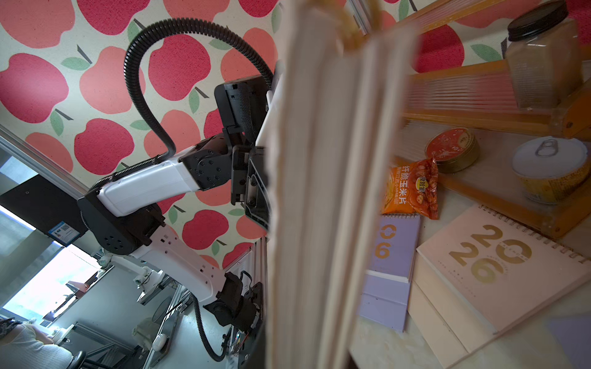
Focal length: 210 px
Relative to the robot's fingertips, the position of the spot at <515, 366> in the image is lower.
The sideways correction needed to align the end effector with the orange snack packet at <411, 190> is 10 in to the right.
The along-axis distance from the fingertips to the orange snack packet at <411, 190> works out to 13 in.
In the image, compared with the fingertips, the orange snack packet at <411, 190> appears higher.
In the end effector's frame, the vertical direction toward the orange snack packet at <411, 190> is down.
